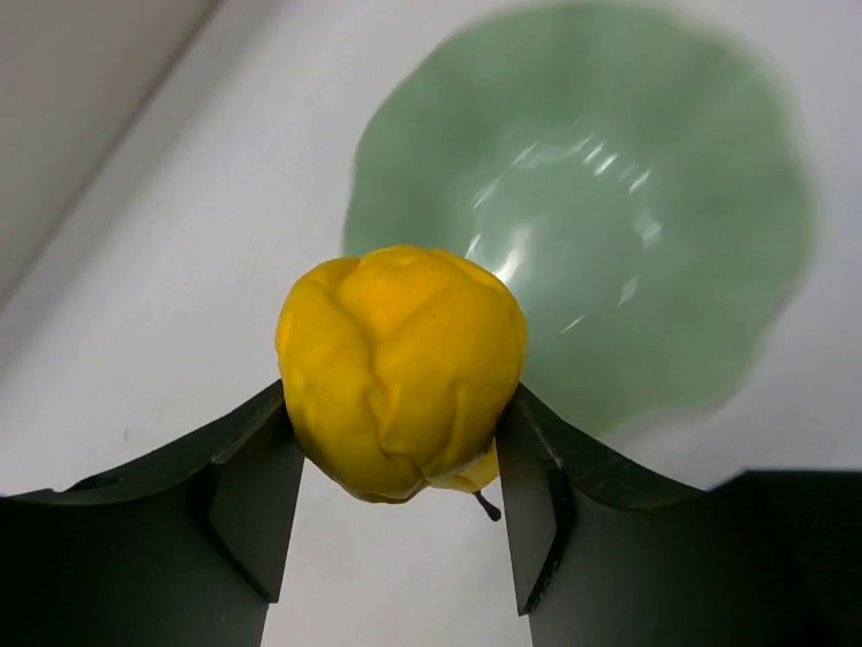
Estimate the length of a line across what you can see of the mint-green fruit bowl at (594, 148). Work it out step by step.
Actual span ≈ 25.3 cm
Edges: (425, 61), (770, 322)
Span in pixels = √((770 − 425)² + (322 − 61)²) = 433 px
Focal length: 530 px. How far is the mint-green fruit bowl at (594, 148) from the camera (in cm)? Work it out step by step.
Distance from the camera = focal length × actual span / span in pixels = 530 × 25.3 / 433 = 31.0 cm
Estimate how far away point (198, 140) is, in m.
0.409
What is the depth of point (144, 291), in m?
0.411
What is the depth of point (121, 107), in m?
0.405
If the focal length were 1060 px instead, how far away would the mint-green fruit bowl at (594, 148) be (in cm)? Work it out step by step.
Distance from the camera = focal length × actual span / span in pixels = 1060 × 25.3 / 433 = 61.9 cm
